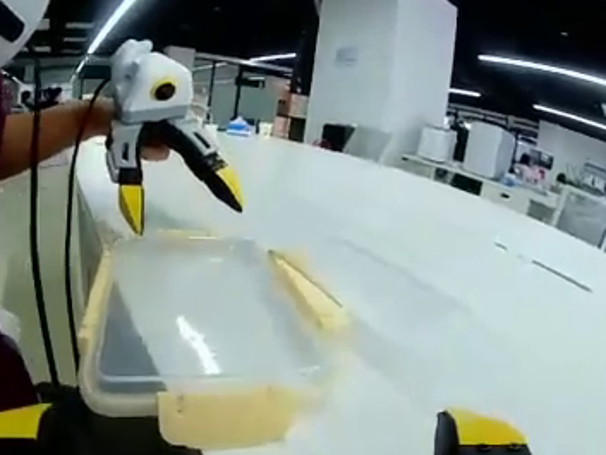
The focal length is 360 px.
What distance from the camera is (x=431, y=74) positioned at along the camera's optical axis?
10.495 ft

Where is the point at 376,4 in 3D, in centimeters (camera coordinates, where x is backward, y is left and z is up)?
(-288.6, -75.9, 208.0)

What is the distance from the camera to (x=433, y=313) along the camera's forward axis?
286mm

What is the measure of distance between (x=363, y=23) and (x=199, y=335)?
3.542 m

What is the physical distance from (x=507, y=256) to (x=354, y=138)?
6.001ft

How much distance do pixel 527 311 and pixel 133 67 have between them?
465mm

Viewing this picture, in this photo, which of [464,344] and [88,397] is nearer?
[88,397]

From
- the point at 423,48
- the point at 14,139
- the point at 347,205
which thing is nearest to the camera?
the point at 14,139

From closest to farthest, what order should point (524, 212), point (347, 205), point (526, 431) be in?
point (526, 431), point (347, 205), point (524, 212)

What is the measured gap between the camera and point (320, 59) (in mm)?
3496

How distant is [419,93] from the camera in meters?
3.168

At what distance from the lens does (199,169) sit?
352 millimetres

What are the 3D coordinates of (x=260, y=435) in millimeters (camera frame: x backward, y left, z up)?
(-139, 16, -90)

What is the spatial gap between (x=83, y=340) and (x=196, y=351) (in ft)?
0.210

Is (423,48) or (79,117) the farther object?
(423,48)

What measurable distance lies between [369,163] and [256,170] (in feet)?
2.542

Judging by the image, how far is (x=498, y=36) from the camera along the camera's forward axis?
354.9cm

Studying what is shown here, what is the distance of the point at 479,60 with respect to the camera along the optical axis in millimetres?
4280

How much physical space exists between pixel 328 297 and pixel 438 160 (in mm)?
2853

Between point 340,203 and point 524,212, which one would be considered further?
point 524,212

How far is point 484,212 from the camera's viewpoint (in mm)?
876

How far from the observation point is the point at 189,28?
500.5 cm

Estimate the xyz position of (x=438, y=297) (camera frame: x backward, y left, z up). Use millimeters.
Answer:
(-317, -128, -62)
